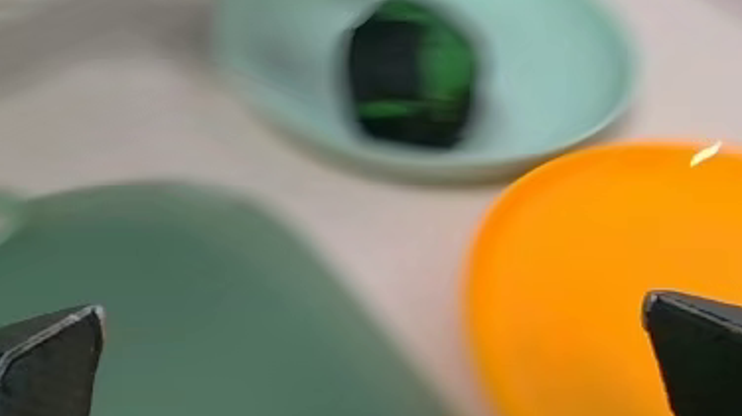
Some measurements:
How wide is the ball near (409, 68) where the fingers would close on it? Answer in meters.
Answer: 0.054 meters
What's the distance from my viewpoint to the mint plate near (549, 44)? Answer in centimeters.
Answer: 39.1 centimeters
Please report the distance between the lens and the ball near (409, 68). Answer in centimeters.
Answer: 31.5 centimeters
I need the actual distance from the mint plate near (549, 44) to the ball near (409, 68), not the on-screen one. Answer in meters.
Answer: 0.117 meters
